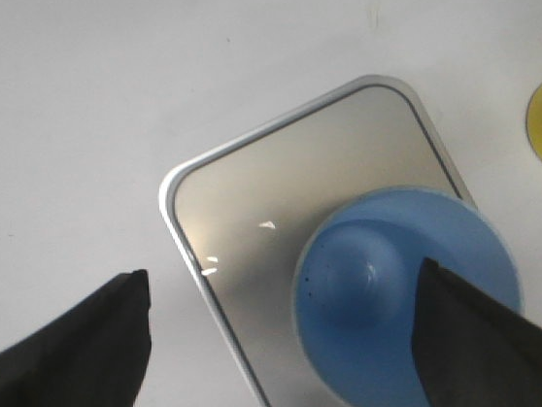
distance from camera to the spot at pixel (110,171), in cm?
The estimated depth of the spot at pixel (110,171) from the camera is 26.1 cm.
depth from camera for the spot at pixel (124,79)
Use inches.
The distance from the camera to the spot at pixel (124,79) is 10.4 in.
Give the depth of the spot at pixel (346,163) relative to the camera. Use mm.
The spot at pixel (346,163) lies at roughly 231 mm from the camera.
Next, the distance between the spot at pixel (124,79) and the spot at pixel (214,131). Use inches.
The 3D distance between the spot at pixel (124,79) and the spot at pixel (214,131) comes to 2.2 in.
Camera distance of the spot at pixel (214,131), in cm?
Looking through the camera, the spot at pixel (214,131) is about 26.3 cm away.
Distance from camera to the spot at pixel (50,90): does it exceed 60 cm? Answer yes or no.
No.
